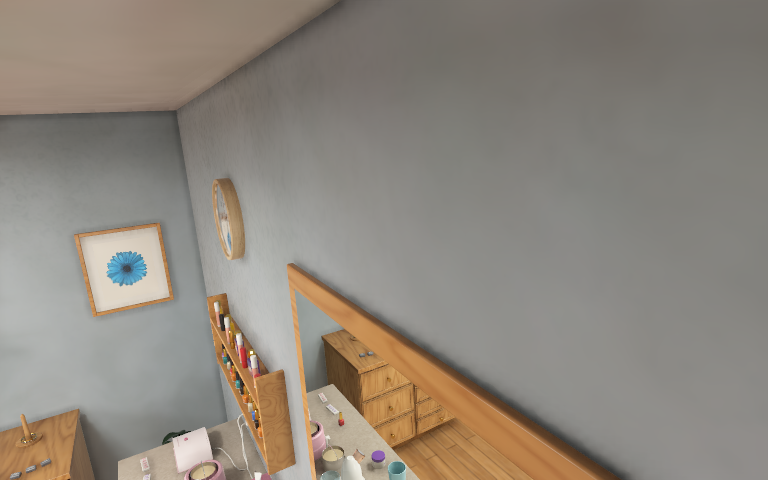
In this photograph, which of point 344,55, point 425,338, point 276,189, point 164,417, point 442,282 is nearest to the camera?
point 442,282

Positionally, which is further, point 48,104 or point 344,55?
point 48,104

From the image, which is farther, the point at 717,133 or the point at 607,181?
the point at 607,181

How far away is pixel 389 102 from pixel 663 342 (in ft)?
1.374

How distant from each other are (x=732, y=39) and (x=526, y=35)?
15.9cm

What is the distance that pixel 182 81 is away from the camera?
4.555ft

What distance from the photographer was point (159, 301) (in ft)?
8.666

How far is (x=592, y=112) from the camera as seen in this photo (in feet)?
1.119

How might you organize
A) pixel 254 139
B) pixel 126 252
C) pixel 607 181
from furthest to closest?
pixel 126 252 > pixel 254 139 > pixel 607 181

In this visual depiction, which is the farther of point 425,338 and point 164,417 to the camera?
point 164,417

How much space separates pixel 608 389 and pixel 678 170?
0.190 meters

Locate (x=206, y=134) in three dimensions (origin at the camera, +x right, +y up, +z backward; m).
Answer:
(-0.734, 0.436, -1.813)

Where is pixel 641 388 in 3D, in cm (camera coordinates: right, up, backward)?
(20.3, -11.7, -34.5)

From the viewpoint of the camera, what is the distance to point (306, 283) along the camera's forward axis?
95.8 cm

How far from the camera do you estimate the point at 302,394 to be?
114.5cm

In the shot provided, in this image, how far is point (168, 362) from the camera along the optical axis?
2753 mm

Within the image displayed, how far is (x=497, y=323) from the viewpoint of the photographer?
18.79 inches

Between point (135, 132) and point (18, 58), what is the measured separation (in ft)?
5.498

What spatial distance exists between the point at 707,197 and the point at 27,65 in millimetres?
1285

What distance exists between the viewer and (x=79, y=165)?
7.688 ft

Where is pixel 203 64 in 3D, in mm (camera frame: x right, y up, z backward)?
(-457, 445, -1111)

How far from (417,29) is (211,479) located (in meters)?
1.912

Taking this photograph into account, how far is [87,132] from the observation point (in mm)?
2336
